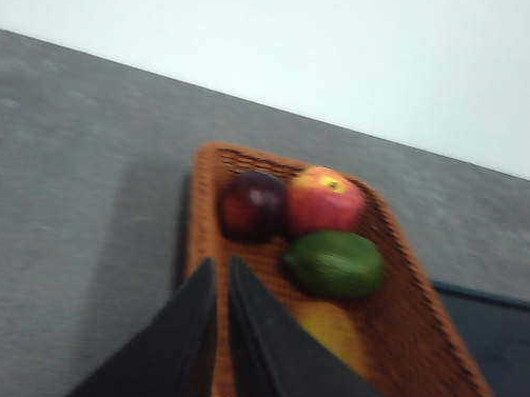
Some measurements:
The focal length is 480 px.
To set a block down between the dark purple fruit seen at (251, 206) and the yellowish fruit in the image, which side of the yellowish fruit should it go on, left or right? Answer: left
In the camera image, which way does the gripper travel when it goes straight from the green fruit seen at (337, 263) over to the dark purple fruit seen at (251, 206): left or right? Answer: left
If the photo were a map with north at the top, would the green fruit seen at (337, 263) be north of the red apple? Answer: no
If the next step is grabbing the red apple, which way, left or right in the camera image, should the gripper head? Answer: right
